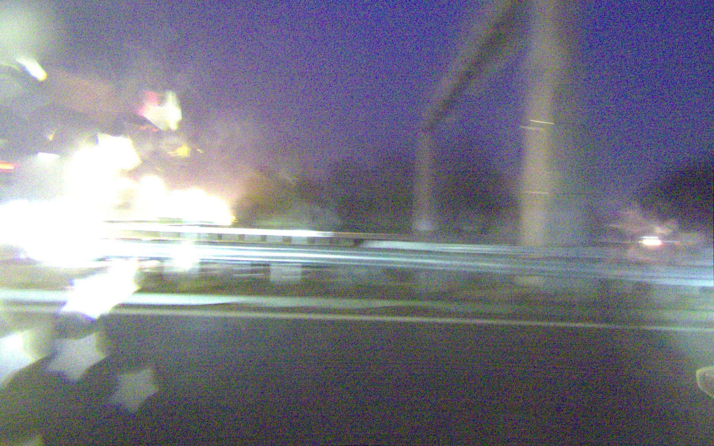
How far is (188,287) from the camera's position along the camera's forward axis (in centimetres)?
616

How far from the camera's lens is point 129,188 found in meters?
24.5

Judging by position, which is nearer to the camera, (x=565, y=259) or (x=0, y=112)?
(x=565, y=259)

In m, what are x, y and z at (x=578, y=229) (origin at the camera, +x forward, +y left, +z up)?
(6.85, -4.10, -0.06)

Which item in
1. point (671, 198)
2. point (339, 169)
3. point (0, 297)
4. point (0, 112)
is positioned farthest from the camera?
point (339, 169)

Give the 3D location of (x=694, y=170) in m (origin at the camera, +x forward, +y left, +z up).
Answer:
(32.60, -29.83, 4.70)

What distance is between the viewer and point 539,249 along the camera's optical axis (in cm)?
647

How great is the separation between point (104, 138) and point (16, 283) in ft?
69.6

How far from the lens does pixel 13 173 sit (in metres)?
16.8

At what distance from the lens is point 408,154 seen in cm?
3028

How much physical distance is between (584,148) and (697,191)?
116 feet

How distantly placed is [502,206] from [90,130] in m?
31.5

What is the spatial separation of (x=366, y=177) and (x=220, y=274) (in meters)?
31.6

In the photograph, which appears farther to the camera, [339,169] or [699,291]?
[339,169]

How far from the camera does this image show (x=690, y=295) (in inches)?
284

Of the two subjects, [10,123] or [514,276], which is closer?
[514,276]

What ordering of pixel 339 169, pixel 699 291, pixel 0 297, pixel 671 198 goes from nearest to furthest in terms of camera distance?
pixel 0 297, pixel 699 291, pixel 671 198, pixel 339 169

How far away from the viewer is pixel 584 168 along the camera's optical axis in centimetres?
682

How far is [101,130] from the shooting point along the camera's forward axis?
23.3m

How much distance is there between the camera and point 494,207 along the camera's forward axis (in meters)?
28.1

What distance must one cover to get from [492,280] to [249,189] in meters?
47.1

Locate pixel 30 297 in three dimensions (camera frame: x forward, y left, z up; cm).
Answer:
(587, 528, -110)

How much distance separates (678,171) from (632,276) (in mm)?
36591
